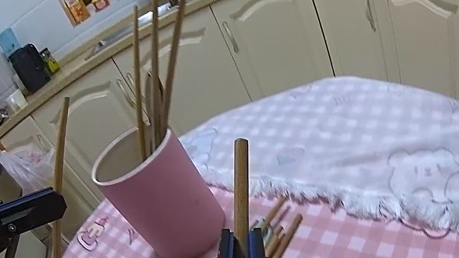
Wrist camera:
To put the white fringed towel at (387, 151) at the image centre by turning the camera, should the camera turn right or left?
A. right B. left
Answer: A
Which direction, right or left in the image, do you nudge the chopstick at (57, 189) to move it nearer the pink cup at (162, 194)?
A. left B. right
Answer: B
Would pulling the chopstick at (57, 189) toward the pink cup at (162, 194) mean dragging it to the right in the image?
A. yes B. no
Answer: A
